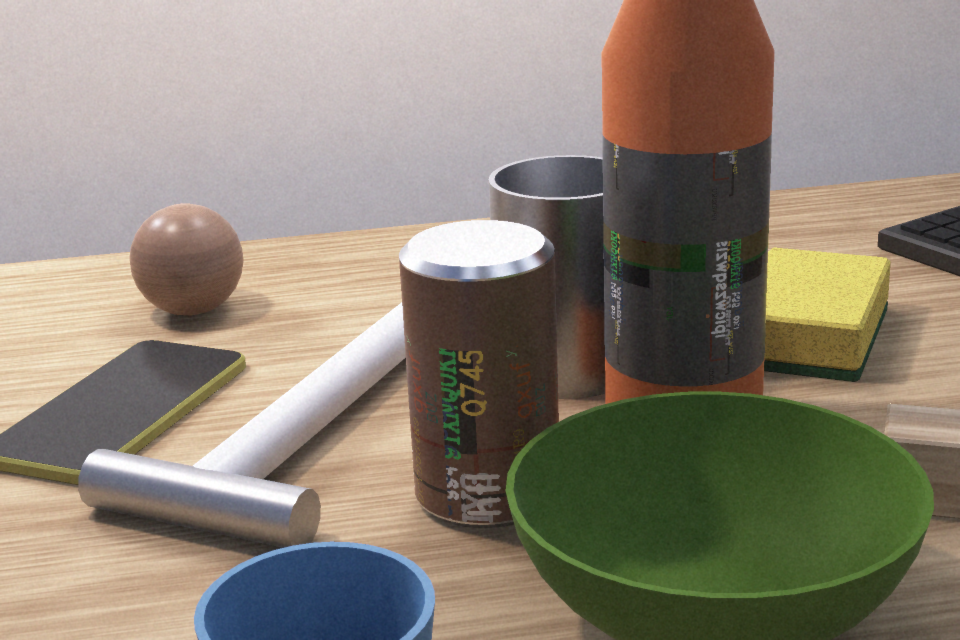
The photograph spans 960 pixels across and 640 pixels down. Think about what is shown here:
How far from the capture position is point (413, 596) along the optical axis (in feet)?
1.524

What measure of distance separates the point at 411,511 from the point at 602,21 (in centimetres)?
59.4

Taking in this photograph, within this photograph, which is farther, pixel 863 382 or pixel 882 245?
pixel 882 245

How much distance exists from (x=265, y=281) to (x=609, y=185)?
0.337m

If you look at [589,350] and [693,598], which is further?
[589,350]

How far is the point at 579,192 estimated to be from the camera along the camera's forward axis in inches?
31.39

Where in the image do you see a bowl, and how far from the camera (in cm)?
[719,516], 62.5 cm

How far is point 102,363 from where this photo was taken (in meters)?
0.833

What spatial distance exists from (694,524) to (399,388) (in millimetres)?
214

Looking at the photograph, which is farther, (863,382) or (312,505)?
(863,382)

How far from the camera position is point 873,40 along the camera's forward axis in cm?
119.4

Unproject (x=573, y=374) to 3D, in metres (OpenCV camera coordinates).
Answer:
(0.048, 0.028, 0.759)

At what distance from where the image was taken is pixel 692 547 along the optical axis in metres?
0.616

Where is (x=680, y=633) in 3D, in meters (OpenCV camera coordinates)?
(0.068, 0.107, 0.505)

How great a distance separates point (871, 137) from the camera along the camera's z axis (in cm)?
122.5

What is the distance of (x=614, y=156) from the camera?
25.95 inches

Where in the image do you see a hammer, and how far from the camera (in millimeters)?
[248, 456], 674 millimeters

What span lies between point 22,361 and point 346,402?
0.699 feet

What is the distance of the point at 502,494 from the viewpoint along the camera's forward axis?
25.11 inches
